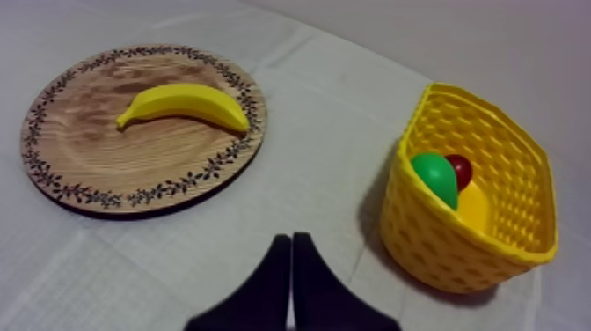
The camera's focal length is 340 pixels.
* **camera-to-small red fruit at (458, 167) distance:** 37.0 cm
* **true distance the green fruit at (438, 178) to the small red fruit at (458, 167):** 6.1 cm
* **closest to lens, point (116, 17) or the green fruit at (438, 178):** the green fruit at (438, 178)
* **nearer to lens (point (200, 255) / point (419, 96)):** point (200, 255)
